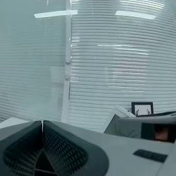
How far off is point [18, 50] from whoever took this picture, in centimetres?
=> approximately 60.9cm
What's the as-the-crow-flies distance from point [37, 29] to point [95, 43], in centimetres?
=> approximately 43.9cm
Camera-to-point [98, 110] range, in centimetres?
=> approximately 73.7cm
i need the depth for point [39, 68]
(in centimetres)
=> approximately 64.8cm
Is the gap between the camera and point [95, 43] smaller than 100cm? Return a boolean.
=> true
Can you tell how far point [37, 29] is from the camera, in centimetres?
=> approximately 62.0cm
In this picture, how far from the camera is point [26, 35], in centimetres?
=> approximately 60.9cm
What's the camera depth reading for point [36, 35], in centimetres?
=> approximately 62.2cm
